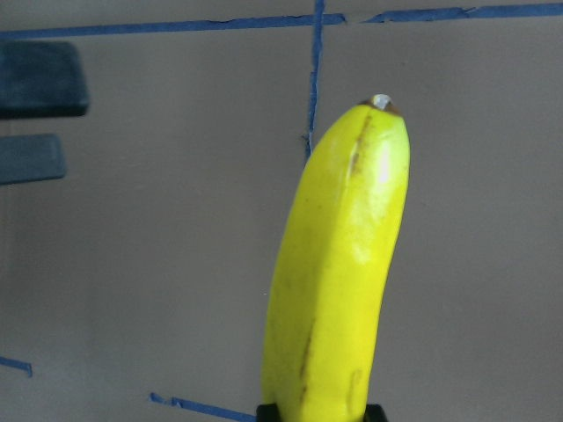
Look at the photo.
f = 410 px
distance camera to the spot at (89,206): 46 centimetres
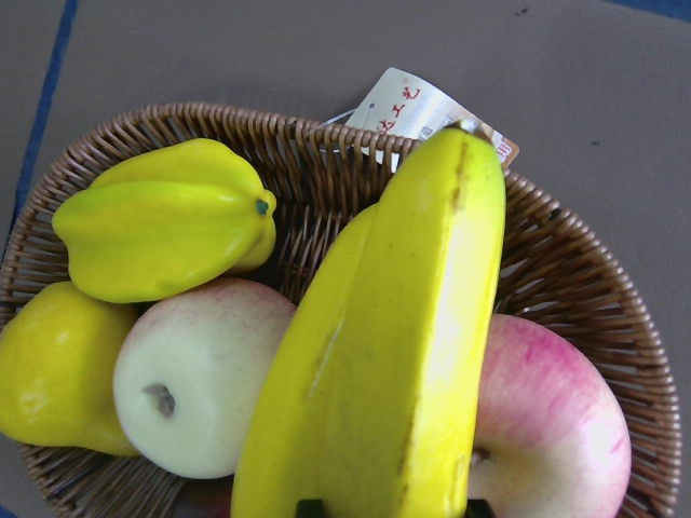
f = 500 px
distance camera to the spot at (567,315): 20 centimetres
